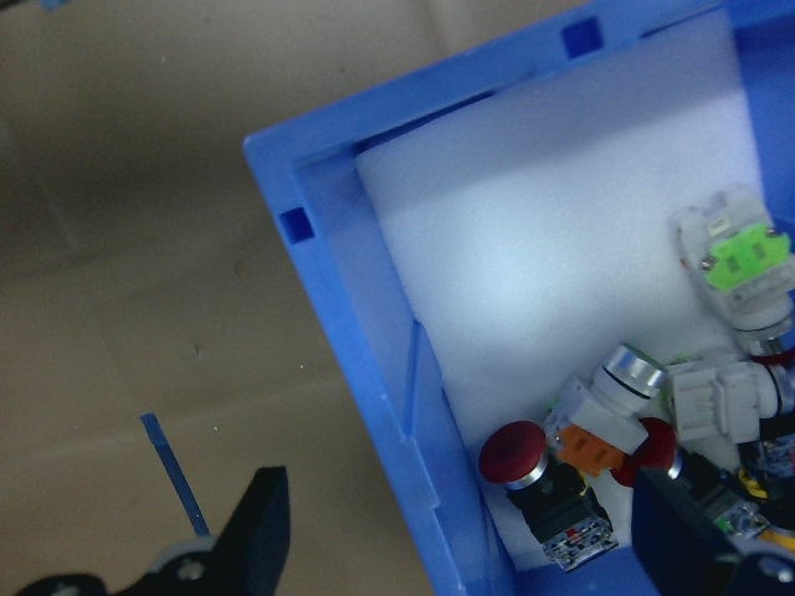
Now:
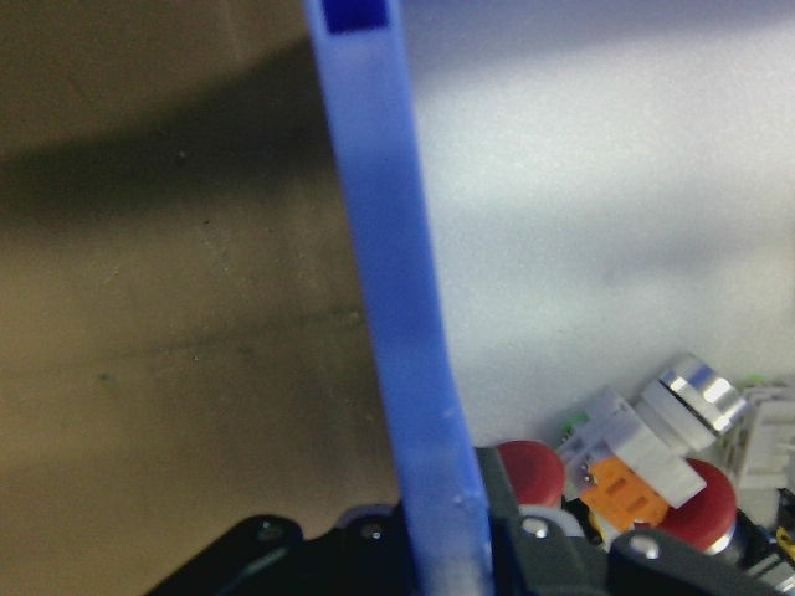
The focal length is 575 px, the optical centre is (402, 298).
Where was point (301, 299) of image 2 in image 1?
out of view
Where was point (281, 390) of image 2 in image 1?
out of view
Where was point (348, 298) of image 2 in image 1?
out of view
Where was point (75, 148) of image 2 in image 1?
out of view
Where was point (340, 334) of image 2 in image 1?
out of view
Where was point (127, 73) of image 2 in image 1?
out of view
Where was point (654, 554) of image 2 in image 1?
on the gripper
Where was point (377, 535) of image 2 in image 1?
on the gripper
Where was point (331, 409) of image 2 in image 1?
out of view
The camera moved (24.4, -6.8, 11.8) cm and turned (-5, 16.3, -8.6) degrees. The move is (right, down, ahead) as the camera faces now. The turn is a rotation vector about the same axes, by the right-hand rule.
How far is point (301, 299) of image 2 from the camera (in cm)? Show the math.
In image 1: out of view, so can't triangulate
Estimated depth ≈ 22.9 cm
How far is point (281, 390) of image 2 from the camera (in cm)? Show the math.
In image 1: out of view, so can't triangulate
Estimated depth ≈ 24.3 cm
